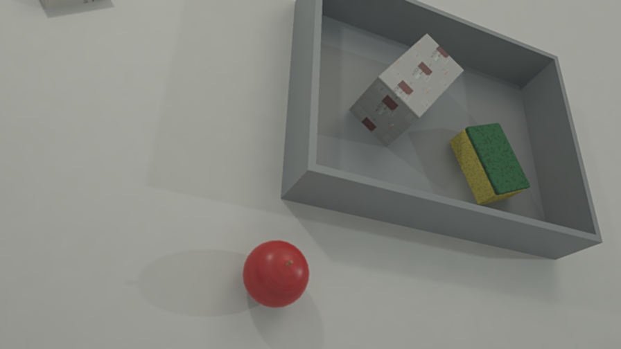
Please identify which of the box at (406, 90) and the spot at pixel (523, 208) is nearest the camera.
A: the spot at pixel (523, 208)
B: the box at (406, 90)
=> B
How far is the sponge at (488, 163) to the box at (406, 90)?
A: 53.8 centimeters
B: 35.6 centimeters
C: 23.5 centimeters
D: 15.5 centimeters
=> D
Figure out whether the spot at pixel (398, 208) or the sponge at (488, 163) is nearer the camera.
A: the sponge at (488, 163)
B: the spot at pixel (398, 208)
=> B
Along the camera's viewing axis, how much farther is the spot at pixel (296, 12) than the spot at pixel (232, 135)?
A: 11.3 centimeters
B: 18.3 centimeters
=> A
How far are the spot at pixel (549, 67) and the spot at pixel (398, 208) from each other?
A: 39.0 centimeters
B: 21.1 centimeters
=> A
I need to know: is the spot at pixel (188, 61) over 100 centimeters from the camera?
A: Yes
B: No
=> B
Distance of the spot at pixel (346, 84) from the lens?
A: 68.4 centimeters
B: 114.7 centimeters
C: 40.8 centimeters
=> A
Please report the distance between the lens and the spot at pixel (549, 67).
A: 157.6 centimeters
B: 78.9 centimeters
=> B
